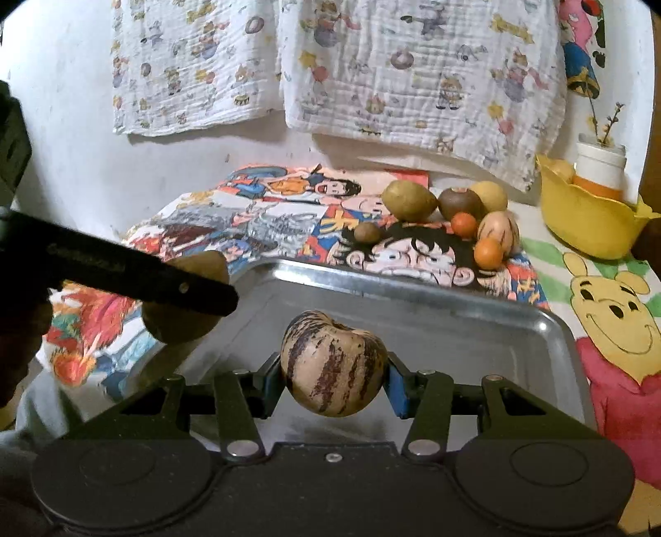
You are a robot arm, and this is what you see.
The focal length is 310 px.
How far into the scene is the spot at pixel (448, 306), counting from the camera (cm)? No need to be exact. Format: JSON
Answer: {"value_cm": 25}
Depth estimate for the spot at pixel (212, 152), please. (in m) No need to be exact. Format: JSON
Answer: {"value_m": 0.59}
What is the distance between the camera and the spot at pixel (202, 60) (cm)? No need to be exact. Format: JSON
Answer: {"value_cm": 46}
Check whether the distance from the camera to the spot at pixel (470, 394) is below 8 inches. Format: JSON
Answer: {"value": true}
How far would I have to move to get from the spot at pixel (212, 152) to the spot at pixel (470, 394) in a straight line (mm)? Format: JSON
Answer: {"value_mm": 674}
